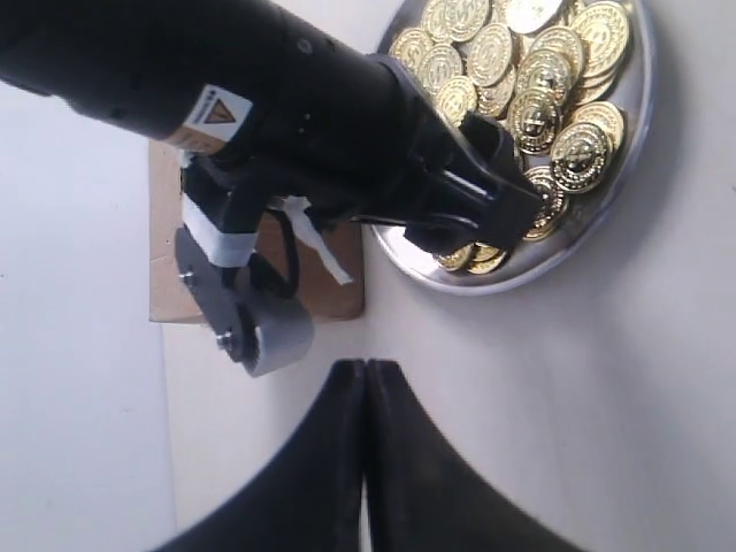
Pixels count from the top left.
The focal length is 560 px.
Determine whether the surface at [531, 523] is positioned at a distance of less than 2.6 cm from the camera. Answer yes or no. No.
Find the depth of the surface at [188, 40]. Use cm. 15.4
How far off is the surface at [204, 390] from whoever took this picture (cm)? 59.8
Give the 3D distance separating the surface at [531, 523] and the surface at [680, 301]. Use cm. 21.5
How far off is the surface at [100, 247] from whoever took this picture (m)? 0.683
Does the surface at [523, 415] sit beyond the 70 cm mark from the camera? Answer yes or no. No.
